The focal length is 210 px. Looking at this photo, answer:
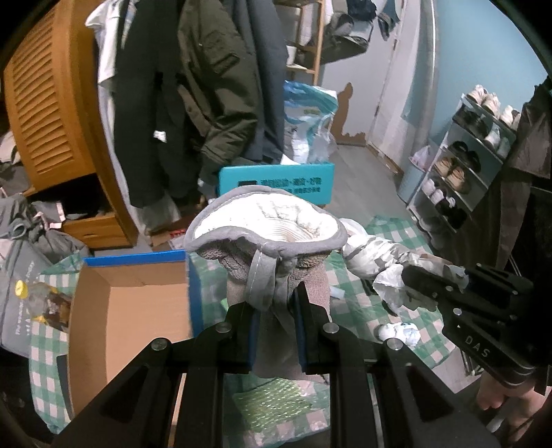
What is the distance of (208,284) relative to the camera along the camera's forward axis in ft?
1.281

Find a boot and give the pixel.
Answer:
[265, 237]

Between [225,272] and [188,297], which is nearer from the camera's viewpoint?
[188,297]

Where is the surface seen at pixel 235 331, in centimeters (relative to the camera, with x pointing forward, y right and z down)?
(7.9, -1.6, 4.0)

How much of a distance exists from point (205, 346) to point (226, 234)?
55mm

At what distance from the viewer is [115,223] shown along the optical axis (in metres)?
0.682

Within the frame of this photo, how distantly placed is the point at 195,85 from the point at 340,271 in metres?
0.619

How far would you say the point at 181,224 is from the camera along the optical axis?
0.811 m

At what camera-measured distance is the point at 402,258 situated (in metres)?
0.161

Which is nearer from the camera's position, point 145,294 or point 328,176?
point 145,294

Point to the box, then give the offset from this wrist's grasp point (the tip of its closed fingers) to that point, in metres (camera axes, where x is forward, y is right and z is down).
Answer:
(127, 310), offset (0.199, -0.297, 0.123)

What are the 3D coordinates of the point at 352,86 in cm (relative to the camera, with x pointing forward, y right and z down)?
(131.4, 62.2, -116.7)

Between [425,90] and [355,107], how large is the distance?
25.62 inches

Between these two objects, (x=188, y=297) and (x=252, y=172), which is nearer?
(x=188, y=297)

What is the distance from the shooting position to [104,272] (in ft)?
0.997

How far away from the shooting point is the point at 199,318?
31.8 centimetres

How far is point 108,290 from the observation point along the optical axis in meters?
0.333

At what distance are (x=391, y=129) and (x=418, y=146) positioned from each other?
40.2cm

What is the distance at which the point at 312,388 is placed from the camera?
0.286 m
